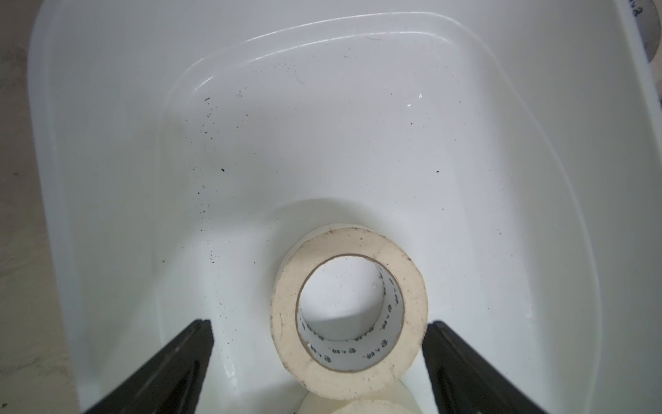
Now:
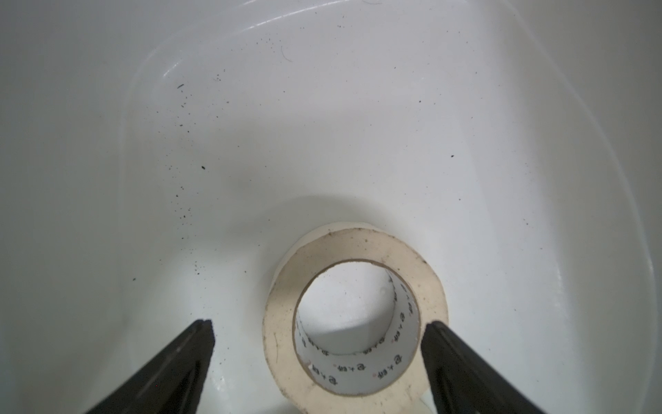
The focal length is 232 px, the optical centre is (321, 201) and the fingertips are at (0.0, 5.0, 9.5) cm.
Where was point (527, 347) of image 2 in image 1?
[499, 342]
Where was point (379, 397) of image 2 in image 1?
[366, 374]
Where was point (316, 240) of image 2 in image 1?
[319, 236]
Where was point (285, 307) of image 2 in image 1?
[290, 292]
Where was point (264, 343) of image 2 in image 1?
[271, 321]
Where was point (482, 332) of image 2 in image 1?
[461, 326]
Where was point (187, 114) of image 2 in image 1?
[211, 123]
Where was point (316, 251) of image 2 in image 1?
[318, 245]
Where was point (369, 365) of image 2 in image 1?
[359, 349]
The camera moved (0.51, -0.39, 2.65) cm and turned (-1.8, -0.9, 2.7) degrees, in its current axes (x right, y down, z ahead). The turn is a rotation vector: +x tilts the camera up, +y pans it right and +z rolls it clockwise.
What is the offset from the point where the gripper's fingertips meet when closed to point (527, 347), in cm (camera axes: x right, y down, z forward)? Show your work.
Match in image 1: (499, 342)
Lens distortion: small
With the camera's turn undone = (499, 342) rotated by (1.8, 0.9, -2.7) degrees = (508, 325)
Shift in y = 325 − 347 = -22 px
Pixels from centre = 325 − 201 = 124 px
Depth = (focal length × move down − pixels from centre × move ahead) / shift = (232 × (-0.39) − 124 × 2.65) / (-22) = (-90.48 − 328.6) / (-22) = -419.08 / (-22) = 19.0 cm
Right of the camera ≈ 17.0 cm
Down from the camera ≈ 11.2 cm
From the fingertips = (right, down, depth) − fingertips = (17.0, 11.2, 19.0) − (0.0, 5.0, 9.5) = (17.0, 6.2, 9.5) cm
Between the fingers? no
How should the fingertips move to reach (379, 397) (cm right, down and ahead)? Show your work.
Match in image 1: (366, 374)
Lens distortion: small
With the camera's turn undone = (366, 374) rotated by (1.8, 0.9, -2.7) degrees = (377, 361)
Shift in y = 361 − 397 = -36 px
Pixels from centre = 361 − 201 = 160 px
Depth = (focal length × move down − pixels from centre × move ahead) / shift = (232 × (-0.39) − 160 × 2.65) / (-36) = (-90.48 − 424) / (-36) = -514.48 / (-36) = 14.3 cm
Right of the camera ≈ 3.6 cm
Down from the camera ≈ 11.4 cm
From the fingertips = (right, down, depth) − fingertips = (3.6, 11.4, 14.3) − (0.0, 5.0, 9.5) = (3.6, 6.4, 4.8) cm
Between the fingers? no
